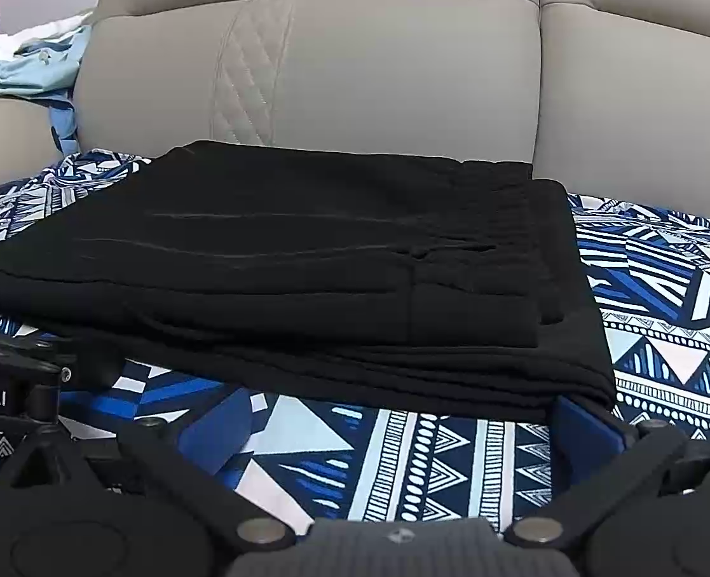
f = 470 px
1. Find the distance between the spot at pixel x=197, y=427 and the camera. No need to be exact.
10 cm.
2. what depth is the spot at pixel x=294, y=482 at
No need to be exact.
12 cm.
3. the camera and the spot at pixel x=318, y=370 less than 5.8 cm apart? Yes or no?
No.
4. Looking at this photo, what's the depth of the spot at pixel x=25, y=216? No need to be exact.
34 cm.
